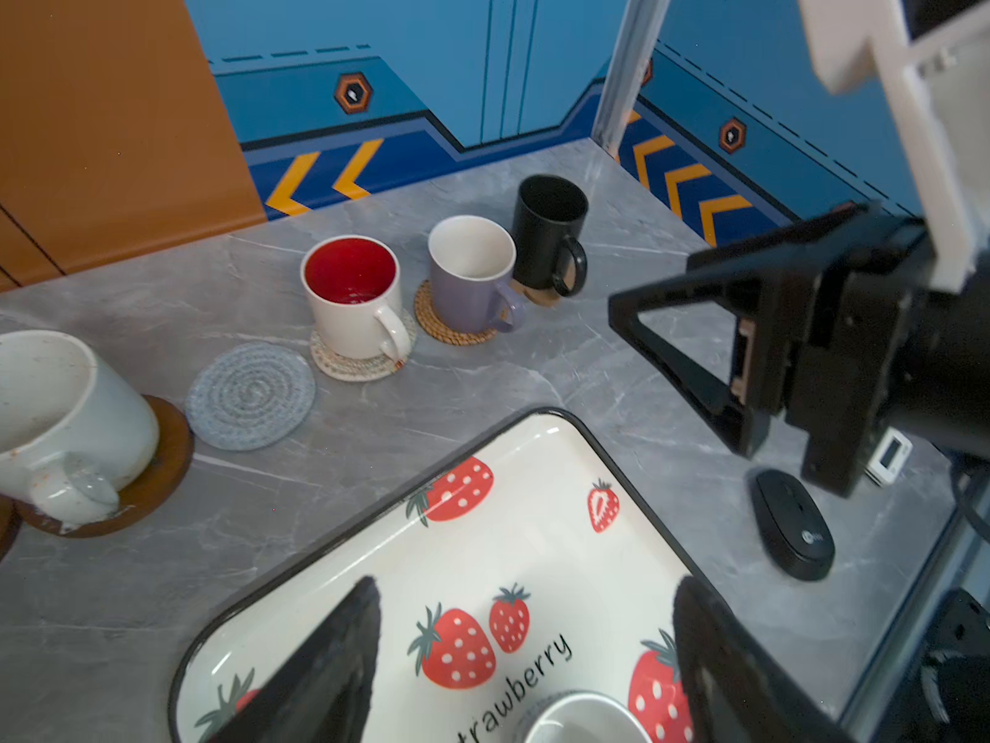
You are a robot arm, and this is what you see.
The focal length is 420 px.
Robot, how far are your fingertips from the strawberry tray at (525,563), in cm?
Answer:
28.1 cm
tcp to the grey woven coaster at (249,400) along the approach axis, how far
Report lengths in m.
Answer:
0.269 m
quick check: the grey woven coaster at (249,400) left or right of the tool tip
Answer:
left
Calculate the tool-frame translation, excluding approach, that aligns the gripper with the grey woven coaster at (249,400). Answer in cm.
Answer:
left 25.3 cm, down 11.1 cm
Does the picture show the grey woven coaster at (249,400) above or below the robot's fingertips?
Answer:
above
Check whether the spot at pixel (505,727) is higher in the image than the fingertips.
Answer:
no
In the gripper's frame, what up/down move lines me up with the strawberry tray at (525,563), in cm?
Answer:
down 21.2 cm
